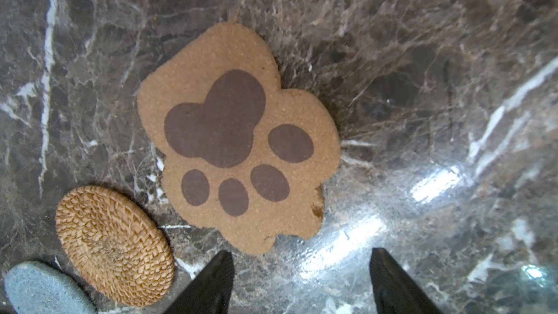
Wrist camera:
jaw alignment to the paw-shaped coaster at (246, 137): 3 cm left, 4 cm up.
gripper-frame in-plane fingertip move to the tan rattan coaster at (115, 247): 15 cm left, 6 cm down.
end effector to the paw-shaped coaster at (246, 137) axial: 5 cm.
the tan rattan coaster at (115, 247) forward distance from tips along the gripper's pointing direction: 5 cm.
